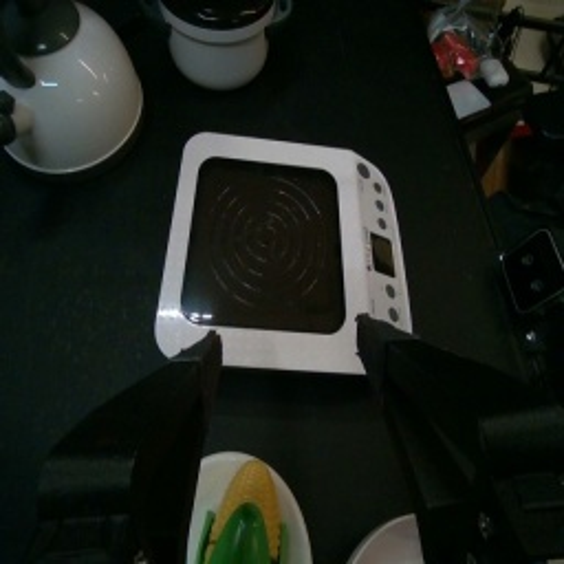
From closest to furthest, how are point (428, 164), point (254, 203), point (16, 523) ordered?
point (16, 523) → point (254, 203) → point (428, 164)

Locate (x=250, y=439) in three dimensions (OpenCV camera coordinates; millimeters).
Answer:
(-17, 58, 173)

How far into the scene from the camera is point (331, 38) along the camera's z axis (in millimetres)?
309

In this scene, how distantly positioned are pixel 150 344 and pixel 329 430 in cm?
10.0

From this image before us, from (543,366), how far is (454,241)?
0.274 ft

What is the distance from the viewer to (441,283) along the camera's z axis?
23.1 cm

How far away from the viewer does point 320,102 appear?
10.79 inches

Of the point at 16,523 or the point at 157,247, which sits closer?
the point at 16,523

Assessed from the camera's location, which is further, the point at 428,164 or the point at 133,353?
the point at 428,164

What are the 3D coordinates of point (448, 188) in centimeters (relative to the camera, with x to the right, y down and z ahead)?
(12.7, -5.5, 26.4)

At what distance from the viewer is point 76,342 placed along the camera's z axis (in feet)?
0.58

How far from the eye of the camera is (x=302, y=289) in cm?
18.4

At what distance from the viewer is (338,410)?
0.18 metres

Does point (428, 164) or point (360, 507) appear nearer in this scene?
point (360, 507)

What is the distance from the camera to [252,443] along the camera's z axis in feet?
0.56

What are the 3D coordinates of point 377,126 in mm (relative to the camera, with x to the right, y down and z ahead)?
(76, -95, 276)

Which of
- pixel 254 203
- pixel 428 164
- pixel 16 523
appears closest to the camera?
pixel 16 523

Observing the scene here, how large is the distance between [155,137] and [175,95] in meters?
0.03

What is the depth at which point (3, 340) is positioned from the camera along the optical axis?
0.566ft

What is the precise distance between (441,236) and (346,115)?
0.10 meters

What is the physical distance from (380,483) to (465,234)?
153 millimetres

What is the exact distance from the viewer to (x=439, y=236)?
0.24m
